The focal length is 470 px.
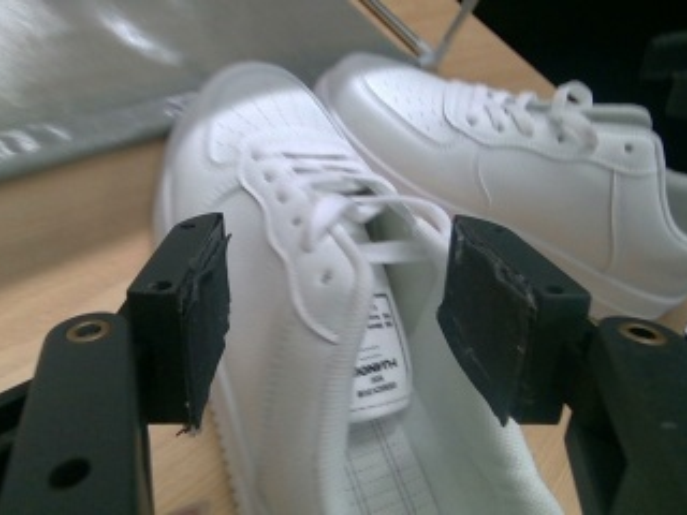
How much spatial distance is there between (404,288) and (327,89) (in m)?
0.153

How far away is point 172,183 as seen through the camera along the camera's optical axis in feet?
0.680

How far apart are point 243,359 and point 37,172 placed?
0.154 meters

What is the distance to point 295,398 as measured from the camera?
0.438 ft

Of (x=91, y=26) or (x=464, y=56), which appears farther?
(x=464, y=56)

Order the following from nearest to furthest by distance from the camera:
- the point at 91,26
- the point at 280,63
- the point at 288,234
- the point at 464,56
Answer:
the point at 288,234
the point at 91,26
the point at 280,63
the point at 464,56

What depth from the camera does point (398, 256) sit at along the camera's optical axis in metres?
0.173

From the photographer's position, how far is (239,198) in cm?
18.0

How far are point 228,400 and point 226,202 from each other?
0.248ft

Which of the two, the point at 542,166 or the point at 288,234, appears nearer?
the point at 288,234

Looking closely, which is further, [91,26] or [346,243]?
[91,26]

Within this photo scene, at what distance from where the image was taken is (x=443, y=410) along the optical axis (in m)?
0.182

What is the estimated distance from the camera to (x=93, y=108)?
0.251 metres

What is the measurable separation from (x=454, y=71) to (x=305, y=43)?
0.162m

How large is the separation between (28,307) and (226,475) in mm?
108

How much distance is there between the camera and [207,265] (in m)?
0.091

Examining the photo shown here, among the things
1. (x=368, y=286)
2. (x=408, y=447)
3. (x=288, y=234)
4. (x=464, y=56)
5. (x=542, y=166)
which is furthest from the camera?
(x=464, y=56)

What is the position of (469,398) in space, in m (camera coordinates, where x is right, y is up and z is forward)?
(0.044, -0.050, 0.168)

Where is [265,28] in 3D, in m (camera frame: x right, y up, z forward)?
(-0.063, 0.182, 0.364)

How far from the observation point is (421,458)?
0.191 meters

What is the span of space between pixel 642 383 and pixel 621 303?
248 mm

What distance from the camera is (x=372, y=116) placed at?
10.70 inches

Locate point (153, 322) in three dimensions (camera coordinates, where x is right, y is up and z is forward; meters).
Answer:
(-0.032, -0.011, 0.075)
